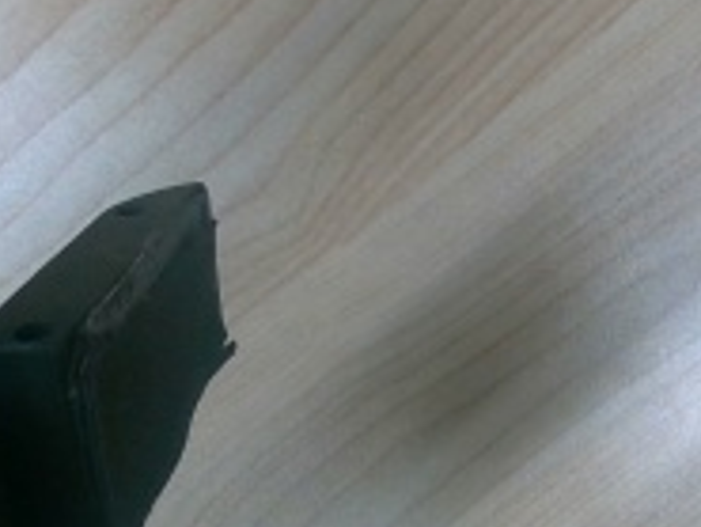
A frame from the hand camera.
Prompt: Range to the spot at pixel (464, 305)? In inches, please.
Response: About 6.3 in.

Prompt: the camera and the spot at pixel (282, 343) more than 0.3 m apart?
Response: Nope

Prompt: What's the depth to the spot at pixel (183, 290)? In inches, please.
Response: Around 4.0 in.

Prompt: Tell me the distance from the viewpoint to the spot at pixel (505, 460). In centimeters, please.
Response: It's roughly 15.9 cm from the lens.

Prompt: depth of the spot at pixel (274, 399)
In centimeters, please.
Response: The depth is 16.5 cm.

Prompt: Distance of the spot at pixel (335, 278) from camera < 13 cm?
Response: Nope

